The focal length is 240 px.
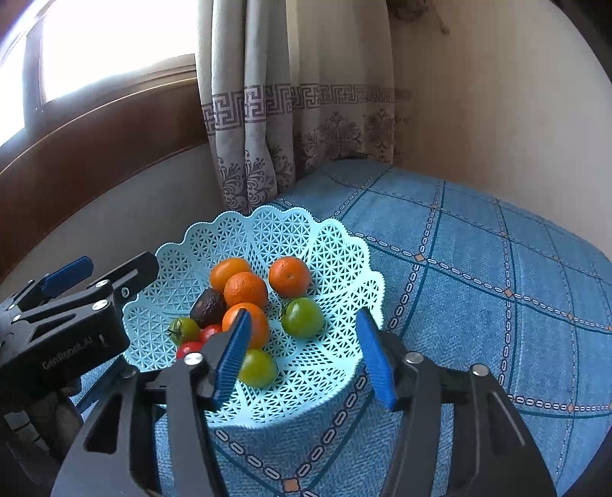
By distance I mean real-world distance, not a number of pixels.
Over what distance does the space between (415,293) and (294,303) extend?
12.7cm

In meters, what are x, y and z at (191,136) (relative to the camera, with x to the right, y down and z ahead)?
(-0.174, -0.179, 0.303)

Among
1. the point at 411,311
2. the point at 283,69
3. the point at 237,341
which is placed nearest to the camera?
the point at 237,341

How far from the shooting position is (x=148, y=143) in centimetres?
25.2

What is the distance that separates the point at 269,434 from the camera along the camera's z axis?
0.131 metres

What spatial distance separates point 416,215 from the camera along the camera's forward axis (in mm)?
313

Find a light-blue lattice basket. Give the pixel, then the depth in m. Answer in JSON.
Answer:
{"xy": [199, 237], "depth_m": 0.240}

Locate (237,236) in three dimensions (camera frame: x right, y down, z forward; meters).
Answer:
(-0.074, -0.018, 0.256)

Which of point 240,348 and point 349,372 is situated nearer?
point 240,348

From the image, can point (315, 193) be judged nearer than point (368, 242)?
No

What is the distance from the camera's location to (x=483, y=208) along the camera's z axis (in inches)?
13.05

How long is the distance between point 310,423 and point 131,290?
145mm

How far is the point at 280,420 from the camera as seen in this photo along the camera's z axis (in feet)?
0.324

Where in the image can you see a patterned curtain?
[267,114]

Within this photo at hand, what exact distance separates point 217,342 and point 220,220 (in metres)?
0.185

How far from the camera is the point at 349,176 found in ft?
1.366

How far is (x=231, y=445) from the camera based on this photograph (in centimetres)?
12.3

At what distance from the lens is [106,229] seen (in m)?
0.241

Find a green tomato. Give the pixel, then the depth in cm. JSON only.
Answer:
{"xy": [257, 367], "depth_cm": 14.8}

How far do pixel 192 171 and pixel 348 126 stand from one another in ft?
1.265

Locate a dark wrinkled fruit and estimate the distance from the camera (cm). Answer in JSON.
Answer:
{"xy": [207, 304], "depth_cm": 19.0}
